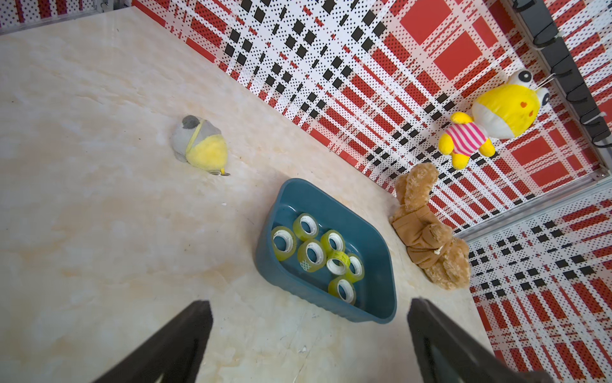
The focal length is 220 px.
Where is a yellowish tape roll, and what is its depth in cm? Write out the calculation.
Location: (338, 282)
Edges: (330, 281), (356, 294)
Size in pixels = √((356 − 330)² + (294 − 281)²) = 29 px
True size ≈ 5.2 cm
Depth = focal length × true size ÷ size in pixels = 220 × 5.2 ÷ 29 = 39.4 cm
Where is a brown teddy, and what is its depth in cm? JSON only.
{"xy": [438, 251], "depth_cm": 51.2}
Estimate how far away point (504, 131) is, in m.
0.465
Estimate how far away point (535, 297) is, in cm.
62.8
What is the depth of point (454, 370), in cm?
6.9
